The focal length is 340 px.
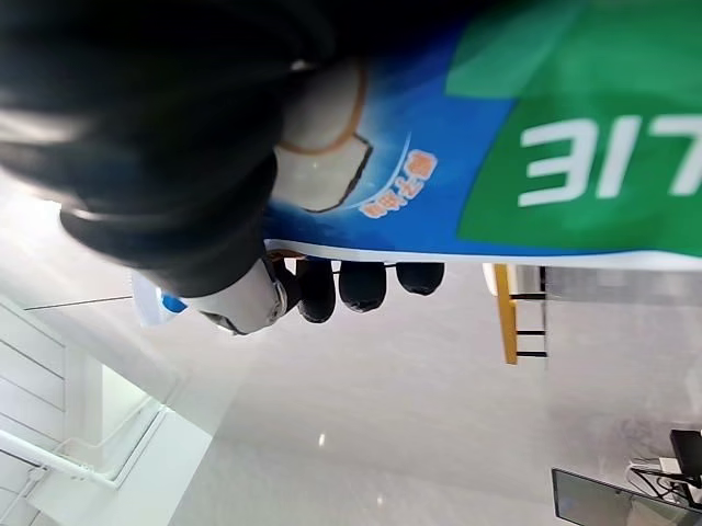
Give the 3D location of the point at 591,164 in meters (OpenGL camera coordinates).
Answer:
(0.065, 0.029, -0.088)

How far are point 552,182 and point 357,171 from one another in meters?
0.052

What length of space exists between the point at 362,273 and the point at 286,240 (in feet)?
0.100

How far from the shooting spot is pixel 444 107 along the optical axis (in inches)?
3.50

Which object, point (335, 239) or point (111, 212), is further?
point (335, 239)

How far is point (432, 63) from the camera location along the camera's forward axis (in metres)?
0.078

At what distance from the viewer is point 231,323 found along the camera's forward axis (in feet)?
0.337

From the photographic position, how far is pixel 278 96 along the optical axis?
72 millimetres

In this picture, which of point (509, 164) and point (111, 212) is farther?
point (509, 164)

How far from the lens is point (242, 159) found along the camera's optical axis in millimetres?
69

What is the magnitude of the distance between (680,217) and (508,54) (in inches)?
1.99

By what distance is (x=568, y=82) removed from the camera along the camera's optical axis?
79mm

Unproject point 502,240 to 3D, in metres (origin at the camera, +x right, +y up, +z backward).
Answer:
(0.045, 0.010, -0.092)

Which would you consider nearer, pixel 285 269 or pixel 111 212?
pixel 111 212

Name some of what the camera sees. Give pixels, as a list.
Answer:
- tube [493, 132]

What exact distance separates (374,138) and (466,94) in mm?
25

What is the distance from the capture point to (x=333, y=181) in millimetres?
98

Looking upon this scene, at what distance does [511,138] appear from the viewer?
0.091 meters
